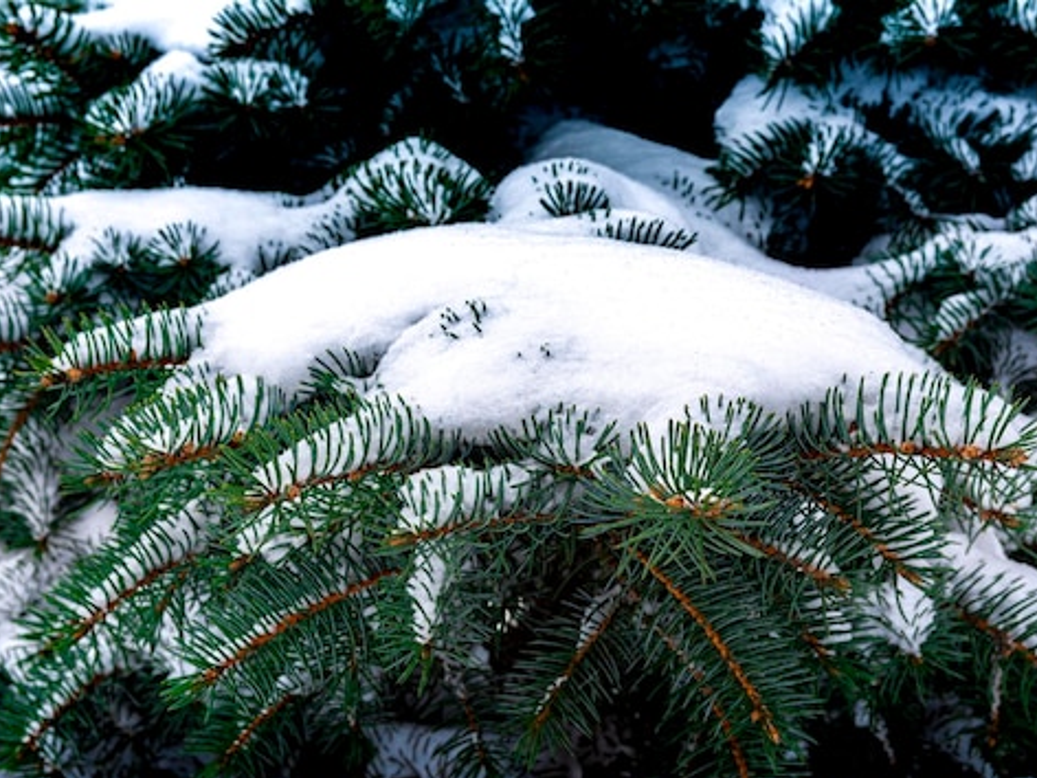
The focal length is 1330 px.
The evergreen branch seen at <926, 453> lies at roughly 59.0 cm from the camera.
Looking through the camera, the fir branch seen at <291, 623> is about 64.8 cm away.
